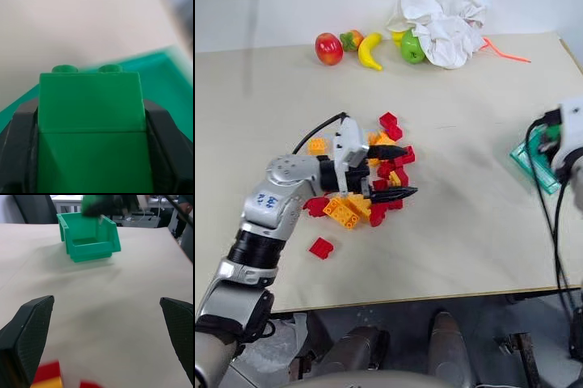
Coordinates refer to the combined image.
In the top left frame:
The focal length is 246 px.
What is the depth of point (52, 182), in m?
0.07
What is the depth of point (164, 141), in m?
0.06
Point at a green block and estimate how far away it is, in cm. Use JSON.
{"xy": [92, 136], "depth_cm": 7.1}
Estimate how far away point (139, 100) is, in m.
0.07
